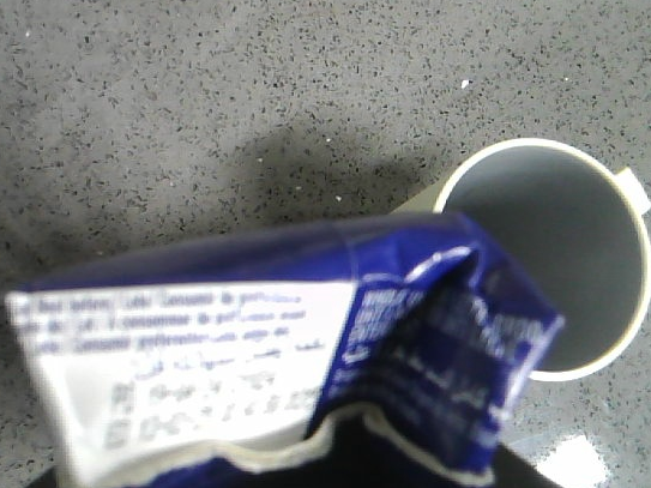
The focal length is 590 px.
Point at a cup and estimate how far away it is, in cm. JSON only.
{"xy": [566, 215], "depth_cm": 22.9}
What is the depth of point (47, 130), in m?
0.28
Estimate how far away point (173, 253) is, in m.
0.06
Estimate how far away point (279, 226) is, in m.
0.29
